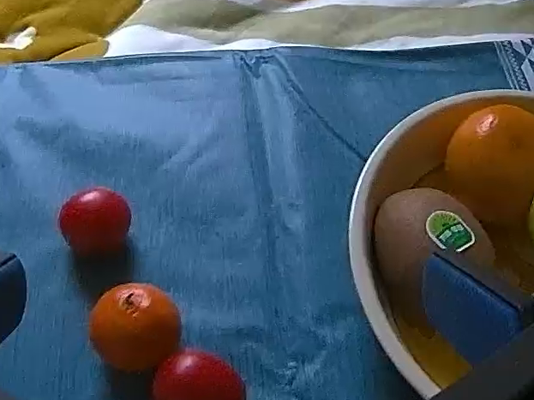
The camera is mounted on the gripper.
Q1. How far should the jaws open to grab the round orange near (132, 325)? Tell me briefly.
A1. It's about 3.6cm across.

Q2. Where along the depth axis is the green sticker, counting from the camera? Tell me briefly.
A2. I'd say 24.6cm.

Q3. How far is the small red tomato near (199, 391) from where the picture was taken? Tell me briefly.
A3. Looks like 22.4cm.

